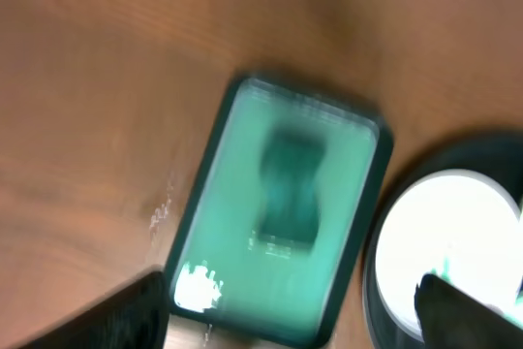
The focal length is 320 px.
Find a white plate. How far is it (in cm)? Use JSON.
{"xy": [448, 231], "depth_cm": 38.1}
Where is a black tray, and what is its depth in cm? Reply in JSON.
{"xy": [505, 154], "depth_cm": 38.9}
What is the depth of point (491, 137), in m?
0.392
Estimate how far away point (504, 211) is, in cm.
38.0
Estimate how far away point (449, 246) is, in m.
0.381
